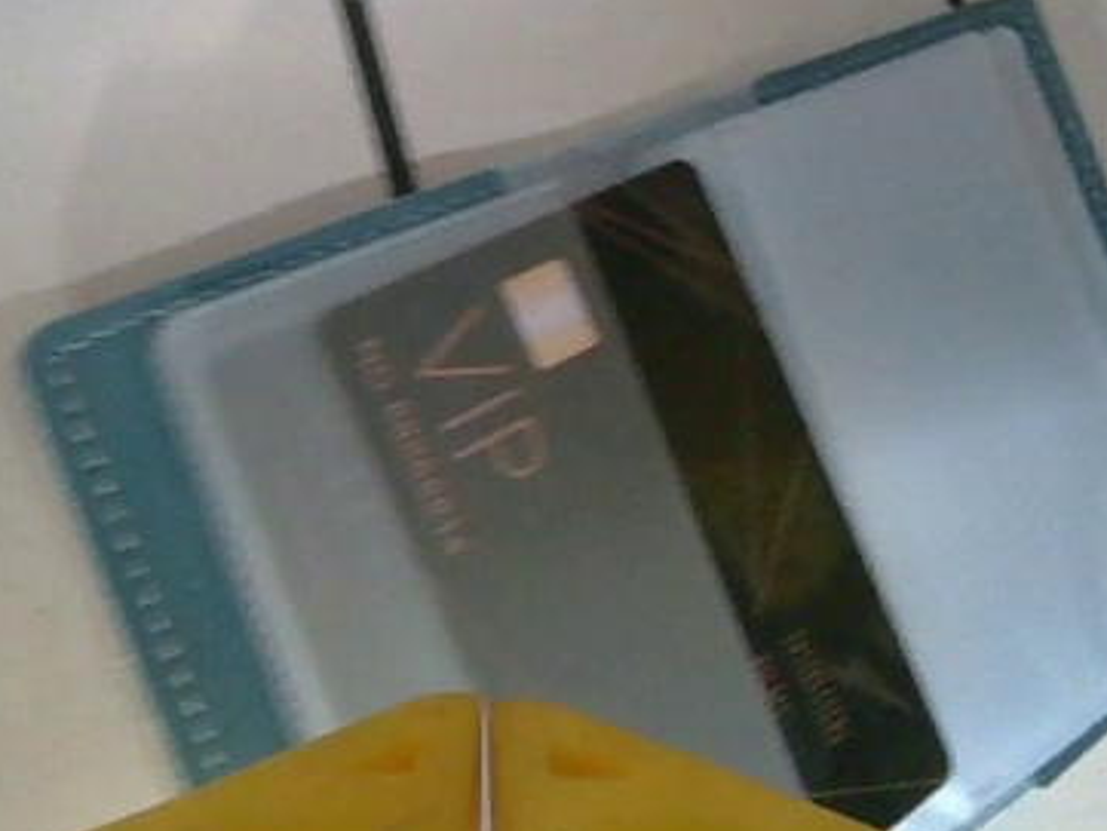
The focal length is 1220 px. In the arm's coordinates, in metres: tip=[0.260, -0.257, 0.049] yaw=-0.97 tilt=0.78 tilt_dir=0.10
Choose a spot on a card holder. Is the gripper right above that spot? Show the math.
Card holder: at (317, 562)
Where the gripper would land: (329, 710)
Offset right in the picture ~ -0.001 m
Offset up in the picture ~ 0.015 m
Picture right, in the arm's axes = (cos(yaw), sin(yaw)) = (cos(-0.97), sin(-0.97)) = (0.565, -0.825)
Picture up, in the arm's axes = (-sin(yaw), cos(yaw)) = (0.825, 0.565)
Move = offset right * picture right + offset up * picture up = -0.001 * (0.565, -0.825) + 0.015 * (0.825, 0.565) = (0.012, 0.009) m
Goal = tip + move = (0.260, -0.257) + (0.012, 0.009) = (0.272, -0.248) m
Length of the move = sqrt(0.012**2 + 0.009**2) = 0.015 m
Lined up (within 0.02 m)? 0.015 < 0.02, so yes
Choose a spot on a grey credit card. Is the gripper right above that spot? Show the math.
Grey credit card: at (587, 440)
Where the gripper would land: (329, 710)
Offset right in the picture ~ 0.030 m
Offset up in the picture ~ 0.029 m
Picture right, in the arm's axes = (cos(yaw), sin(yaw)) = (cos(-0.97), sin(-0.97)) = (0.565, -0.825)
Picture up, in the arm's axes = (-sin(yaw), cos(yaw)) = (0.825, 0.565)
Move = offset right * picture right + offset up * picture up = 0.030 * (0.565, -0.825) + 0.029 * (0.825, 0.565) = (0.041, -0.008) m
Goal = tip + move = (0.260, -0.257) + (0.041, -0.008) = (0.301, -0.265) m
Length of the move = sqrt(0.041**2 + (-0.008)**2) = 0.042 m
Lined up (within 0.02 m)? 0.042 >= 0.02, so no
